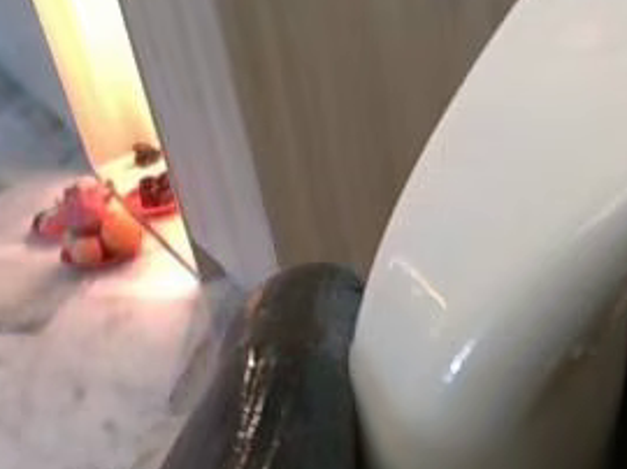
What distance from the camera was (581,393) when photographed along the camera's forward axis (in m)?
0.060

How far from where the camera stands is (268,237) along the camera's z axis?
4.110 ft

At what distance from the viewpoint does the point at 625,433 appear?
0.065 metres

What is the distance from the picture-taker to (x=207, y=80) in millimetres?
1222

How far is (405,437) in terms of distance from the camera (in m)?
0.063

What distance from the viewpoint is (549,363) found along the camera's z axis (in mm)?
58

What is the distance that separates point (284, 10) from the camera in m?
1.120

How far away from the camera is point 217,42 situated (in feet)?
3.705
